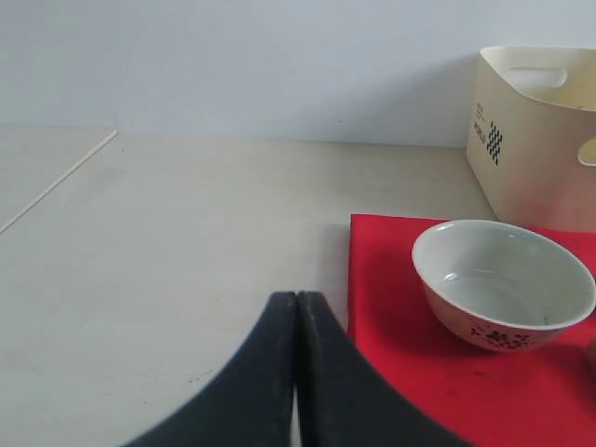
Who's farther from the camera here, the spot at (577, 294) or the spot at (291, 195)? Answer in a sentence. Answer: Of the spot at (577, 294) and the spot at (291, 195), the one farther from the camera is the spot at (291, 195).
What is the distance between the camera and the spot at (231, 102), in inches? Answer in a sentence. Answer: Looking through the camera, the spot at (231, 102) is about 20.5 inches away.
Estimate depth: the spot at (408, 31). Report lengths in inches. Tell me briefly. Answer: The scene depth at the spot at (408, 31) is 17.8 inches.
From this vantage point, how far off is the spot at (426, 24), in inches? Answer in a sentence. Answer: By my estimate, the spot at (426, 24) is 17.6 inches from the camera.
Estimate the camera's range to the spot at (218, 162). Report lengths in inches. Answer in a sentence. Answer: The z-distance from the camera to the spot at (218, 162) is 19.5 inches.
At what distance from the camera does the spot at (85, 372) appear, in inches? Answer in a sentence. Answer: From the lens, the spot at (85, 372) is about 10.6 inches away.
